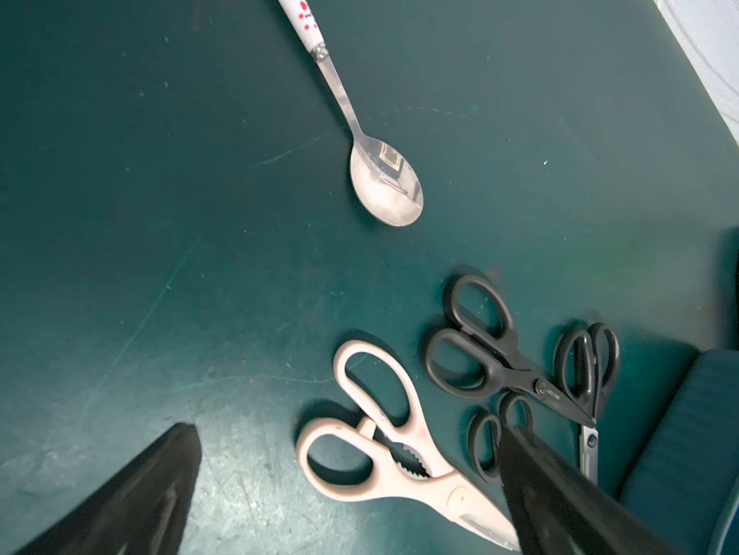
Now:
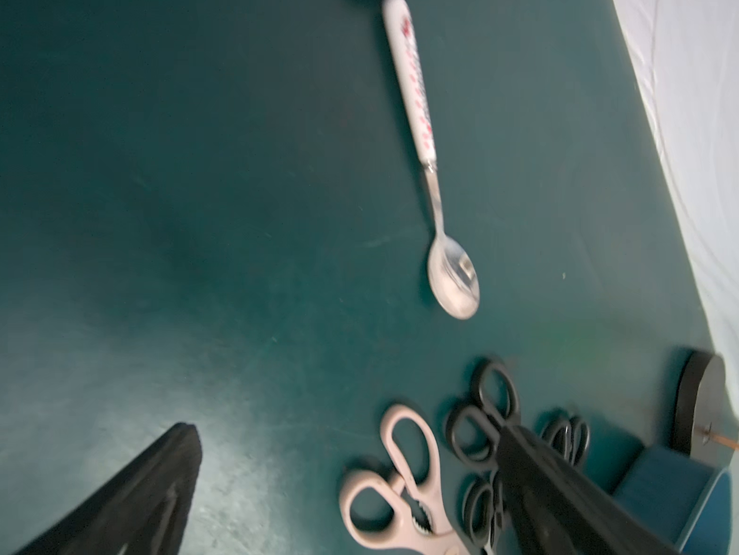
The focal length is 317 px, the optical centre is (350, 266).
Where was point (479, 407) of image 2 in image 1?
[459, 329]
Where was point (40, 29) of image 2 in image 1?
out of view
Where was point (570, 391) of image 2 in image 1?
[584, 298]
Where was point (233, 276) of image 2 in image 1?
[97, 221]
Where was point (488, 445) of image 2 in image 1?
[483, 373]
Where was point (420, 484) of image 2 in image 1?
[401, 424]
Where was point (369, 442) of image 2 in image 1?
[323, 386]
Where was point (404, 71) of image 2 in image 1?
out of view
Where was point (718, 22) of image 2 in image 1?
out of view
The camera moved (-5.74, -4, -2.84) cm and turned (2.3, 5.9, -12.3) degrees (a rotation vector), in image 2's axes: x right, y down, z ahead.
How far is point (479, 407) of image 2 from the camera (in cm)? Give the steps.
Same point in image 1: (459, 329)
Lens distortion: small, but non-square pixels can throw off triangulation
Depth ≈ 23.4 cm
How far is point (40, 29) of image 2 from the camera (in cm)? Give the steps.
Same point in image 1: out of view, so can't triangulate
Depth ≈ 11.2 cm
